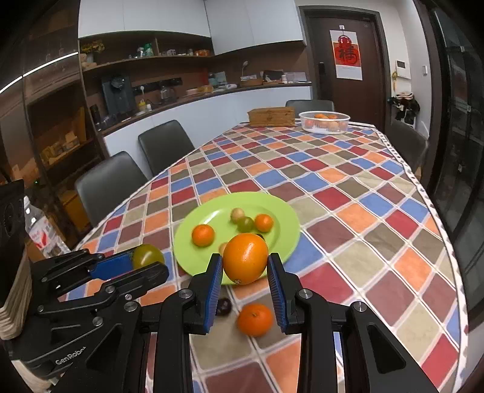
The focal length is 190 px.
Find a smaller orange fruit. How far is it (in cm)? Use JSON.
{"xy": [264, 223], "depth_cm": 30.7}
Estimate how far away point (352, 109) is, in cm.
181.0
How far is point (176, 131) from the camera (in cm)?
118.4
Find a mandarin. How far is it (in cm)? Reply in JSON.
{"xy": [203, 235], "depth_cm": 30.1}
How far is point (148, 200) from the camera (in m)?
0.504
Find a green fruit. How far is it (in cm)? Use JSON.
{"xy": [245, 224], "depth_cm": 31.9}
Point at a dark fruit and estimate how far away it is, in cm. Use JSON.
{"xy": [224, 307], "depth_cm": 20.6}
